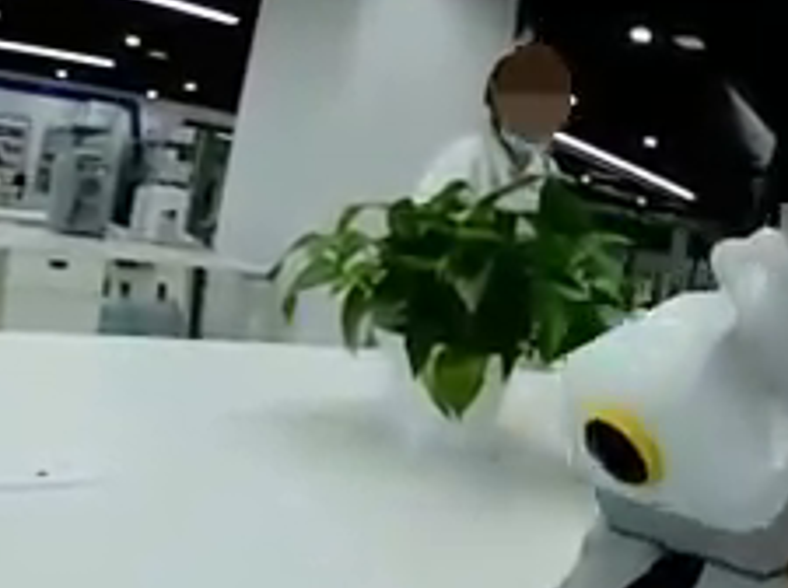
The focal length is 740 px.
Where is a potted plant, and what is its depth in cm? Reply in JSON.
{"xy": [474, 281], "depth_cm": 71.7}
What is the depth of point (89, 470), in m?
0.59
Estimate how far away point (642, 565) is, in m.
0.20
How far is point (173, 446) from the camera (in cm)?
69.2
